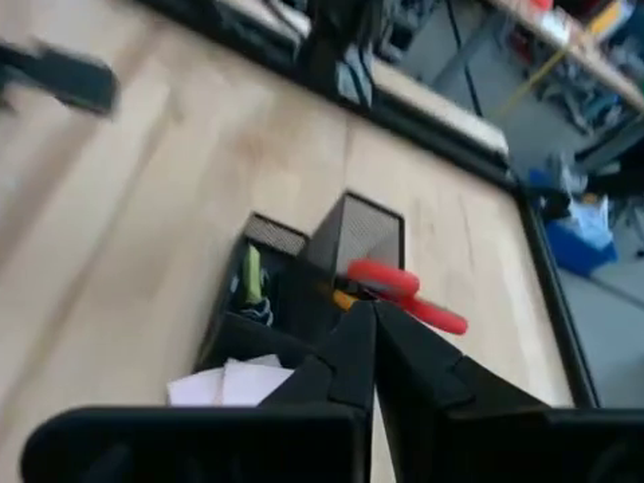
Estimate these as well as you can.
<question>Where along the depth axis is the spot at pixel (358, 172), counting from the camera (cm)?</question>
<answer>51.4cm.</answer>
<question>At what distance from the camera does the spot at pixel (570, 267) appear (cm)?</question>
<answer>207.0cm.</answer>
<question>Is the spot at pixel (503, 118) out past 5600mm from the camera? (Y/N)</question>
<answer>N.</answer>
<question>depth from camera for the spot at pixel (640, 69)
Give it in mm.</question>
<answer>1938mm.</answer>
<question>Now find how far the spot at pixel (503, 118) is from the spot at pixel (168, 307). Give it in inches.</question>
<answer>117.2in.</answer>
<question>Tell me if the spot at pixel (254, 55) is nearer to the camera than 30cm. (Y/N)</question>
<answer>N.</answer>
